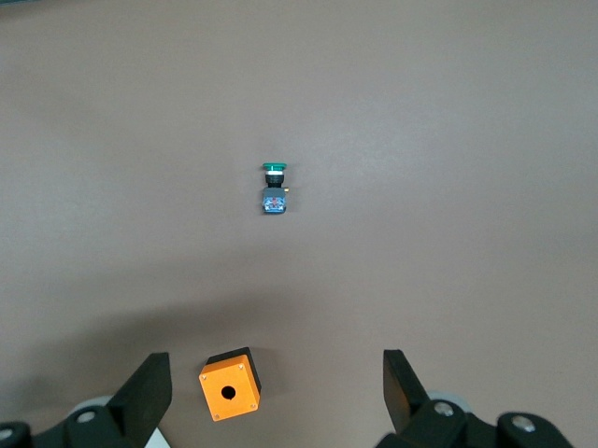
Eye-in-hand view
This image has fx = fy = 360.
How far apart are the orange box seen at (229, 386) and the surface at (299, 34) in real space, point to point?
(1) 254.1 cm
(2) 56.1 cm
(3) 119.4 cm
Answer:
2
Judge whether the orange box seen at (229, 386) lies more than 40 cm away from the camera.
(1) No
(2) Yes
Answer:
2
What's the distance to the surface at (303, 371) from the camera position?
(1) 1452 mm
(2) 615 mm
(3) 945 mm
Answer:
2
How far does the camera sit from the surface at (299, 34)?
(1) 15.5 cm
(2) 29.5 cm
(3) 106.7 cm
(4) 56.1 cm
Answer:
4
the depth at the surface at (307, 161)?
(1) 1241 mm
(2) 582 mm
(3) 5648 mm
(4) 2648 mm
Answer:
2
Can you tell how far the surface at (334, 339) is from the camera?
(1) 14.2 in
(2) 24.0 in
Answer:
2
